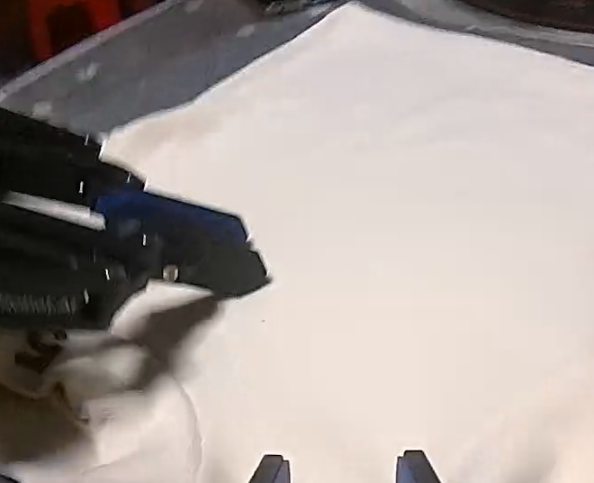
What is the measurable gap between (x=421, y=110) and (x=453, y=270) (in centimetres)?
12.2

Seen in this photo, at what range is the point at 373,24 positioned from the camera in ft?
1.364

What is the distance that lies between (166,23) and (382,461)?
467 millimetres

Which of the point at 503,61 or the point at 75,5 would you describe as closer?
the point at 503,61

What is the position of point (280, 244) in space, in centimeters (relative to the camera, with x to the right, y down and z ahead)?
(-0.6, 0.1, 25.6)

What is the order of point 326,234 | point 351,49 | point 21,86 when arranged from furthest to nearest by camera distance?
point 21,86 > point 351,49 > point 326,234

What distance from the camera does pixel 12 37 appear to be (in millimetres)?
1979

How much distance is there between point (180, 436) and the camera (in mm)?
190

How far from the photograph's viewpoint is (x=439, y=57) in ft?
1.206

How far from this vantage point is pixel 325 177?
29.0 cm

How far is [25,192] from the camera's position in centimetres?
22.4

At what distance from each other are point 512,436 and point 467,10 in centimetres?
37.6

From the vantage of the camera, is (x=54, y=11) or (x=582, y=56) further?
(x=54, y=11)

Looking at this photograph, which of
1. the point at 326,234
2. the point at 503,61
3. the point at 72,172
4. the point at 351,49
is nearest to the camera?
the point at 72,172

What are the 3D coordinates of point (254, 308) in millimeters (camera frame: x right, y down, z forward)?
(-15, 23, 231)

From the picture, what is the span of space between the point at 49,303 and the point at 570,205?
0.624ft

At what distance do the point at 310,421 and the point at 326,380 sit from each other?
0.016 metres

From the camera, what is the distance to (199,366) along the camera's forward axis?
0.213 metres

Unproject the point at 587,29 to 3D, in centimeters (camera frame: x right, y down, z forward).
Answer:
(19.4, -14.9, 41.1)

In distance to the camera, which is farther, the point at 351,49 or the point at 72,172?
the point at 351,49

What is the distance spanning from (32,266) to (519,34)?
0.354 metres

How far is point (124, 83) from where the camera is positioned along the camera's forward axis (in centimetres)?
44.6

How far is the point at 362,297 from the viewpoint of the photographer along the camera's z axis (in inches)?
8.89
